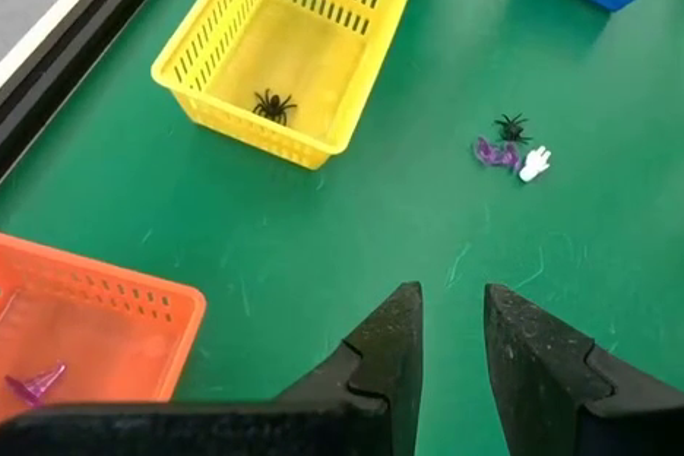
What's the spacing between the jaw tips and the purple hat @ (40,383)?
(a) 47.1 centimeters
(b) 24.2 centimeters
=> b
